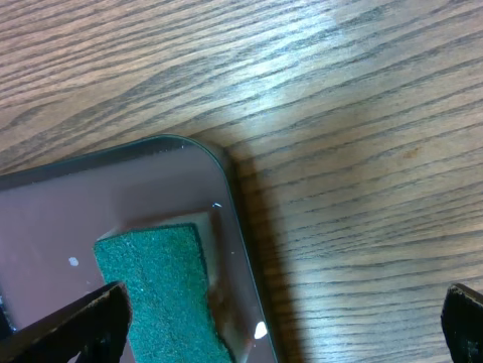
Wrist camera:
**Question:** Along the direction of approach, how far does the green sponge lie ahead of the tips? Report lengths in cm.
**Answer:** 5.6

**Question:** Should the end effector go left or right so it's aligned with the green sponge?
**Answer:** left

